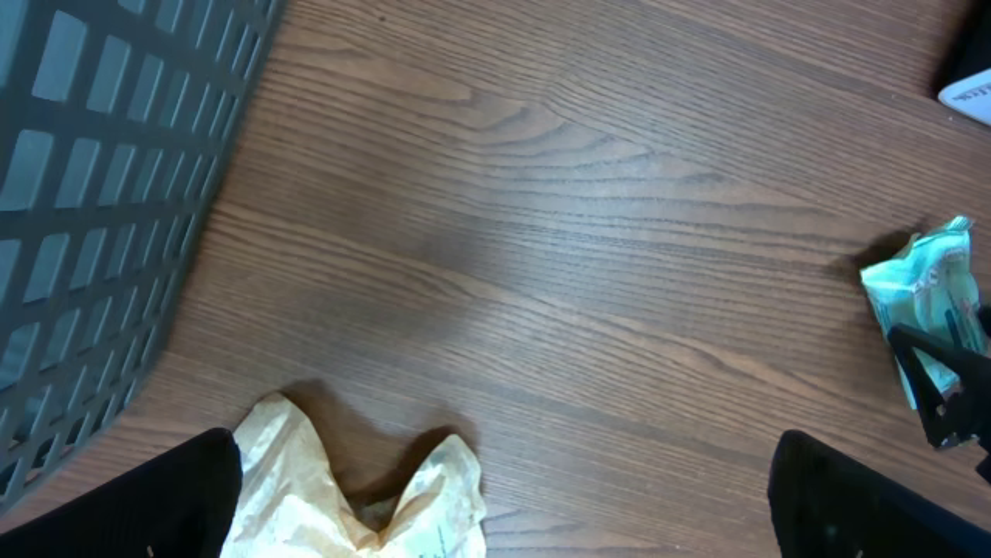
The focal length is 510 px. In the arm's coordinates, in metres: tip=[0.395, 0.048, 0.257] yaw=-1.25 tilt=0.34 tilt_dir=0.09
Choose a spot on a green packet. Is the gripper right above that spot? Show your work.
Green packet: pixel (920, 285)
Going straight down, the gripper lands at: (469, 282)
Offset right in the image ~ 0.312 m
Offset up in the image ~ 0.001 m
Image right, in the arm's axes = (cos(yaw), sin(yaw)) = (cos(-1.25), sin(-1.25)) = (0.315, -0.949)
Image up, in the arm's axes = (-sin(yaw), cos(yaw)) = (0.949, 0.315)
Move = offset right * image right + offset up * image up = 0.312 * (0.315, -0.949) + 0.001 * (0.949, 0.315) = (0.099, -0.296) m
Target = tip + move = (0.395, 0.048) + (0.099, -0.296) = (0.494, -0.248) m
Length of the move = sqrt(0.099**2 + (-0.296)**2) = 0.312 m
Lined up (within 0.02 m)? 0.312 >= 0.02, so no
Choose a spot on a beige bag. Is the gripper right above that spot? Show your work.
Beige bag: pixel (294, 518)
Going straight down, the gripper lands at: (469, 282)
Offset right in the image ~ -0.110 m
Offset up in the image ~ -0.141 m
Image right, in the arm's axes = (cos(yaw), sin(yaw)) = (cos(-1.25), sin(-1.25)) = (0.315, -0.949)
Image up, in the arm's axes = (-sin(yaw), cos(yaw)) = (0.949, 0.315)
Move = offset right * image right + offset up * image up = -0.110 * (0.315, -0.949) + (-0.141) * (0.949, 0.315) = (-0.168, 0.060) m
Target = tip + move = (0.395, 0.048) + (-0.168, 0.060) = (0.227, 0.108) m
Length of the move = sqrt((-0.168)**2 + 0.060**2) = 0.178 m
Lined up (within 0.02 m)? 0.178 >= 0.02, so no
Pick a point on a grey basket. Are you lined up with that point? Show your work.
Grey basket: pixel (129, 72)
Going straight down, the gripper lands at: (469, 282)
Offset right in the image ~ -0.128 m
Offset up in the image ~ 0.099 m
Image right, in the arm's axes = (cos(yaw), sin(yaw)) = (cos(-1.25), sin(-1.25)) = (0.315, -0.949)
Image up, in the arm's axes = (-sin(yaw), cos(yaw)) = (0.949, 0.315)
Move = offset right * image right + offset up * image up = -0.128 * (0.315, -0.949) + 0.099 * (0.949, 0.315) = (0.054, 0.153) m
Target = tip + move = (0.395, 0.048) + (0.054, 0.153) = (0.449, 0.201) m
Length of the move = sqrt(0.054**2 + 0.153**2) = 0.162 m
Lined up (within 0.02 m)? 0.162 >= 0.02, so no
